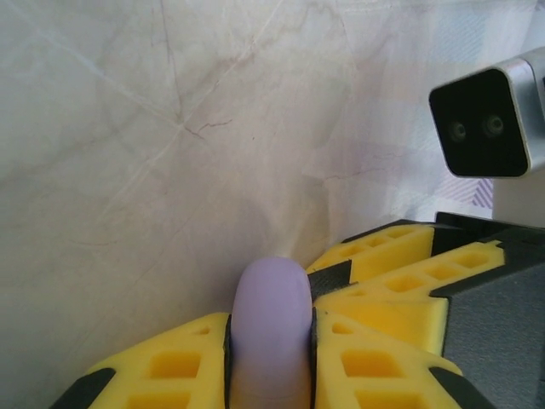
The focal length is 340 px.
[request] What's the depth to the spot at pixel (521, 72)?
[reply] roughly 0.110 metres
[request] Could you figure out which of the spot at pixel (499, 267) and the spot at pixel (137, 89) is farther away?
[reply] the spot at pixel (499, 267)
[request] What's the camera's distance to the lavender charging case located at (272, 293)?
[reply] roughly 0.078 metres
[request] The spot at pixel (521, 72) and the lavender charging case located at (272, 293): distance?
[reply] roughly 0.110 metres
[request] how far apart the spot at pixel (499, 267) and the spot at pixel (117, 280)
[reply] roughly 0.100 metres
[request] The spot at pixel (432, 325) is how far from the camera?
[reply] roughly 0.086 metres
